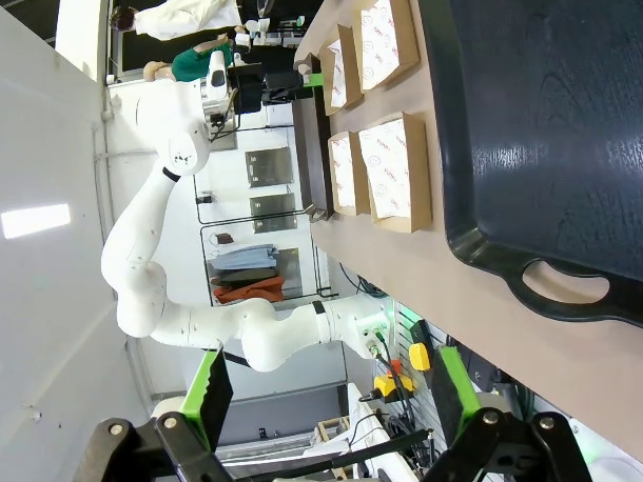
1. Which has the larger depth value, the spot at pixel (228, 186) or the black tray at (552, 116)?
The spot at pixel (228, 186)
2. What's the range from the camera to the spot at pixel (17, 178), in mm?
About 2179 mm
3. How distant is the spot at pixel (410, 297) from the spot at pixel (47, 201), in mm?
About 3278 mm
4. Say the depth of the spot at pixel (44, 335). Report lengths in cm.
About 230.3 cm
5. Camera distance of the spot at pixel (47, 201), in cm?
About 266.4 cm
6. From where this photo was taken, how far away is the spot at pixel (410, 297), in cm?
About 53.6 cm
